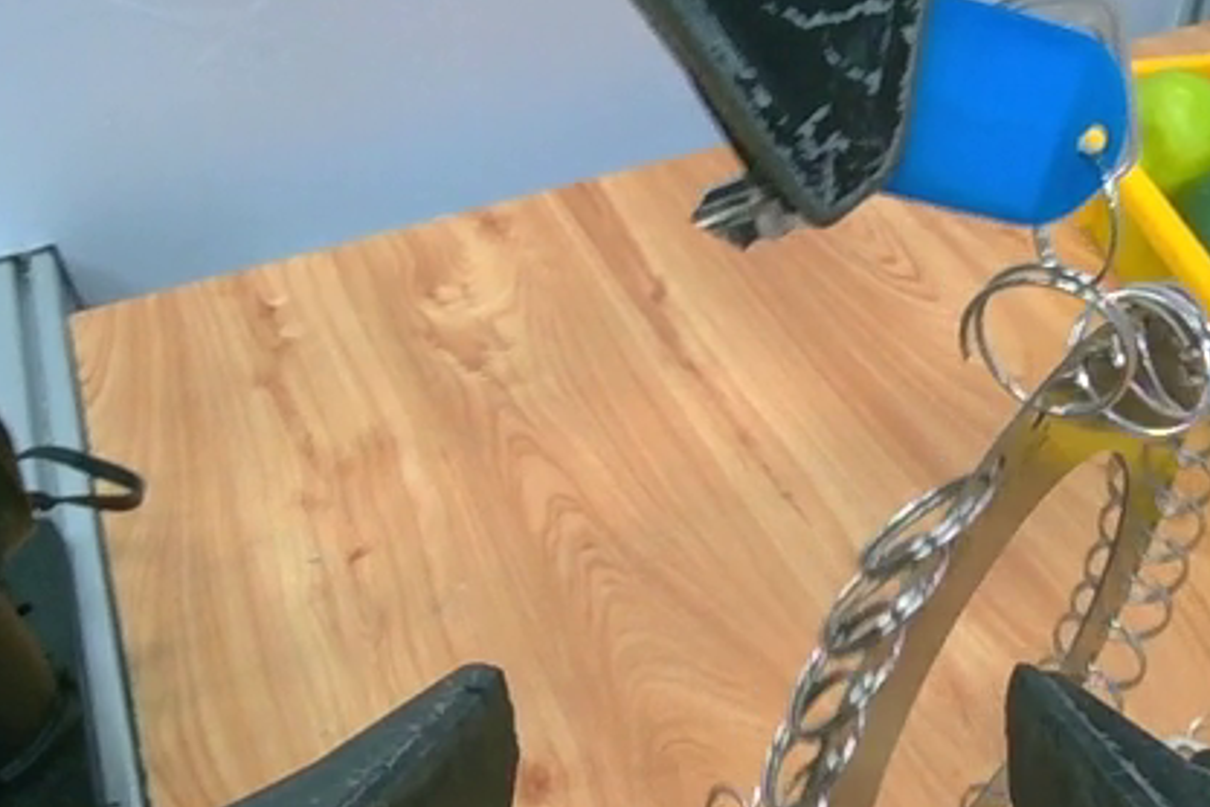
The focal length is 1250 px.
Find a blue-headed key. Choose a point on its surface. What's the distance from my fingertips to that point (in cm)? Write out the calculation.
Where the fingertips would meet: at (720, 699), depth ≈ 14.9 cm
Blue-headed key: at (1017, 132), depth ≈ 14.0 cm
Forward = object depth − fingertip depth = 14.0 − 14.9 = -0.9 cm
Right of the fingertips ≈ 3.4 cm
Down from the fingertips ≈ -6.5 cm
Total distance = √(forward² + right² + down²) = √((-0.9)² + 3.4² + (-6.5)²) = 7.4 cm
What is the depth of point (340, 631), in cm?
45.6
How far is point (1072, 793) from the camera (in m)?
0.117
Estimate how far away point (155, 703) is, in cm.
43.3
